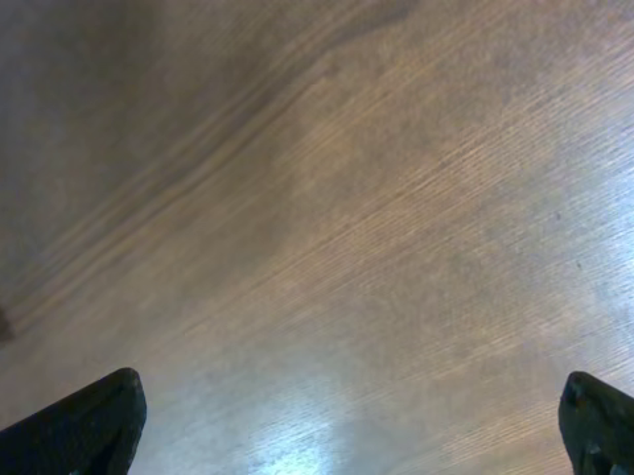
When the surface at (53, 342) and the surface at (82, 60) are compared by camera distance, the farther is the surface at (53, 342).
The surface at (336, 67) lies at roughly 9 inches from the camera.
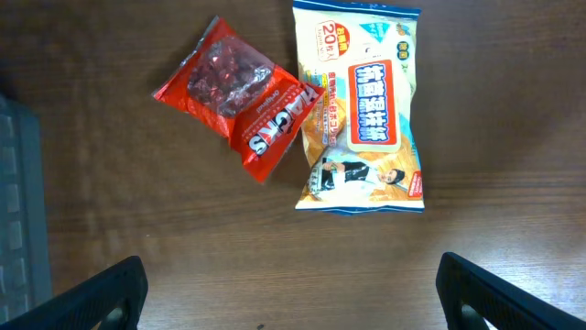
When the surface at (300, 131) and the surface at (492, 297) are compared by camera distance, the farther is the surface at (300, 131).
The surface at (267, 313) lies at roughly 13 inches from the camera.
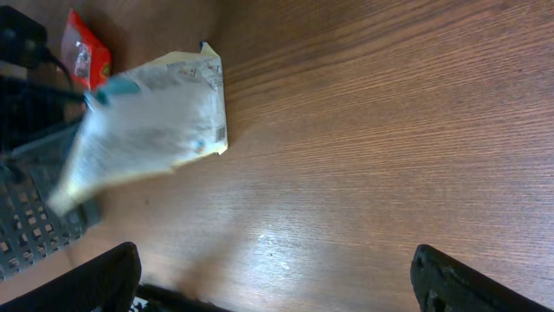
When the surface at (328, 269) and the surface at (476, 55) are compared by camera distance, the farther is the surface at (328, 269).
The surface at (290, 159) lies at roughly 12 inches from the camera.
